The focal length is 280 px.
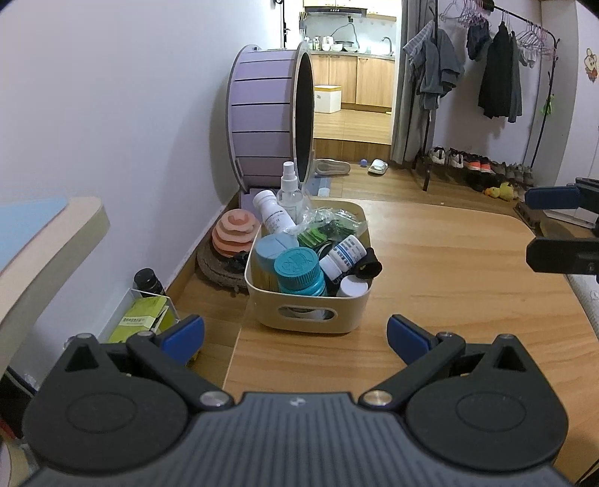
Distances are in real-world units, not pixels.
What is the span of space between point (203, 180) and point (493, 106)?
1907mm

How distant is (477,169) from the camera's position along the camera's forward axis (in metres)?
1.69

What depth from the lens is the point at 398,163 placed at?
1.99 meters

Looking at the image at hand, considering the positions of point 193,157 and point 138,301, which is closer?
point 138,301

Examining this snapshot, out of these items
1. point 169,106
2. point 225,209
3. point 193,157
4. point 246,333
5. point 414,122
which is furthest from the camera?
point 414,122

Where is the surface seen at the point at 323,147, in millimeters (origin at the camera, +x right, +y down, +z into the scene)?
(218, -852, 2177)

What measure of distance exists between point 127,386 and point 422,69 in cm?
200.2

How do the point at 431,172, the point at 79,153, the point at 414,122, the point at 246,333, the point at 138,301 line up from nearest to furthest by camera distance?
the point at 246,333
the point at 79,153
the point at 138,301
the point at 414,122
the point at 431,172

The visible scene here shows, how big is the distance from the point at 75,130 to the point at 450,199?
2.00 metres

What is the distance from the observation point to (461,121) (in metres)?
1.74

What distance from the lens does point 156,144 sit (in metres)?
0.80

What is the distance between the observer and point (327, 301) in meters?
0.27

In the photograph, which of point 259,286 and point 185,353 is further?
point 259,286

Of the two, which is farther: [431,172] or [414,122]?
[431,172]

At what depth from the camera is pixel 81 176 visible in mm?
515

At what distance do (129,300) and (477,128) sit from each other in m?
2.46

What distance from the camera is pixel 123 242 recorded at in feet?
2.36

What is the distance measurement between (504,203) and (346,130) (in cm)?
149.4

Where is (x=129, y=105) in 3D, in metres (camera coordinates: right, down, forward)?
(-0.485, -0.426, 0.623)

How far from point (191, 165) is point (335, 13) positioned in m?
3.37

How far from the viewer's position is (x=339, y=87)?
2.98m

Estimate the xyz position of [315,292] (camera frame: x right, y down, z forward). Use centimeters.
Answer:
(1.8, 4.1, 27.8)

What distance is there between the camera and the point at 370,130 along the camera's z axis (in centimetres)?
237.0
